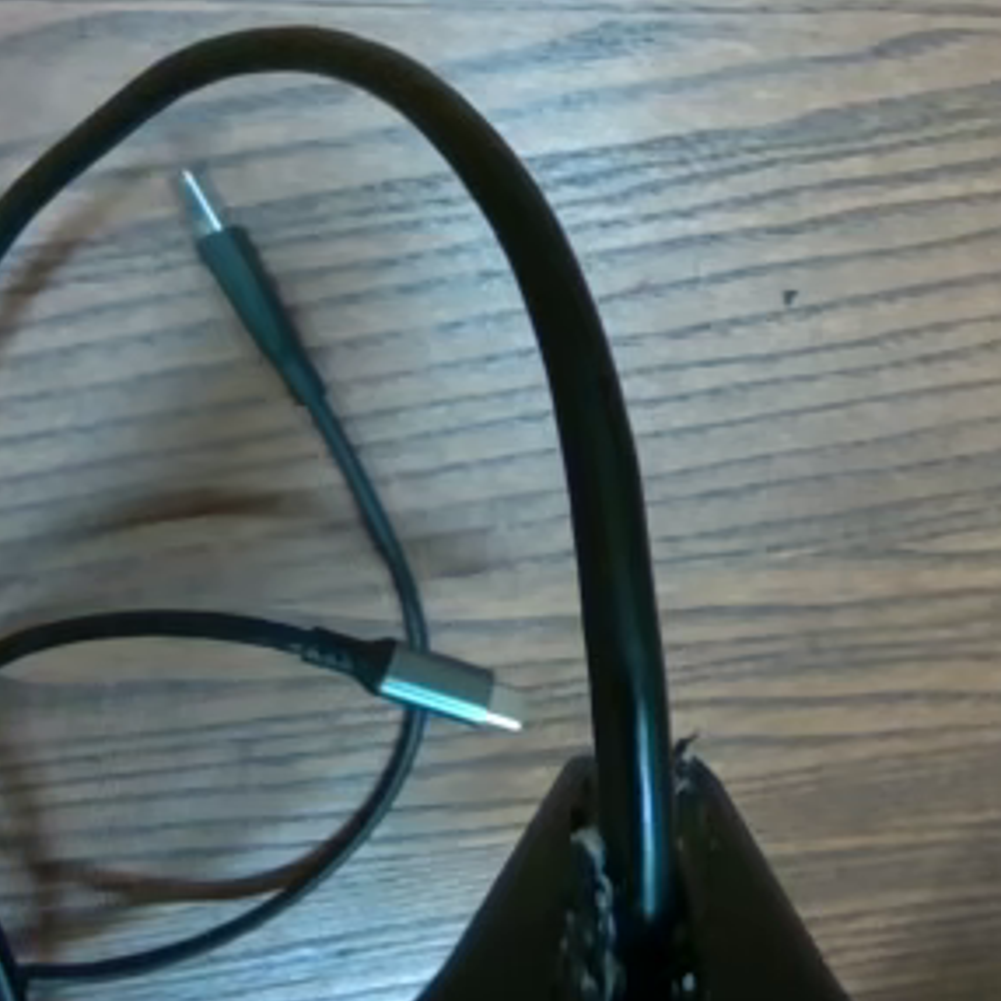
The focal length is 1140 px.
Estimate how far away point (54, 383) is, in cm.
22.2
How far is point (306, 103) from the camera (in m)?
0.229
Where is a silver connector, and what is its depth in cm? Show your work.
Pixel: (439, 684)
Opposite edges: (385, 669), (523, 708)
Apparent size = √((523 − 385)² + (708 − 669)²) = 143 px
Real size ≈ 3.2 cm
Depth = focal length × real size ÷ apparent size = 1140 × 3.2 ÷ 143 = 25.5 cm
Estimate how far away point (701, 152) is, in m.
0.251
